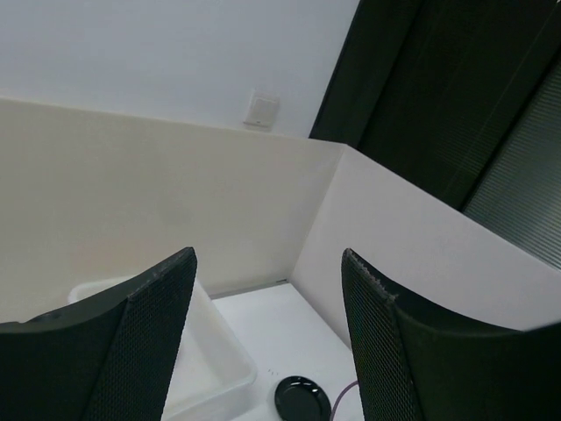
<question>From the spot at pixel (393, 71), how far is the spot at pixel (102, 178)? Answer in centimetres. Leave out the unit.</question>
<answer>270.9</answer>
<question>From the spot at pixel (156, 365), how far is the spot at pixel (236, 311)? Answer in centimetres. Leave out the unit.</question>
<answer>101.6</answer>
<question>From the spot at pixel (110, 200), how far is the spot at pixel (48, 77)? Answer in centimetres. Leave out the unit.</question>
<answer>25.8</answer>
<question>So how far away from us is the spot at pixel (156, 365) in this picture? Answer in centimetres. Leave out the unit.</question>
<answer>10.3</answer>
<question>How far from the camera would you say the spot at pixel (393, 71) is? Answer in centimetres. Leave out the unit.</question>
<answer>281.9</answer>
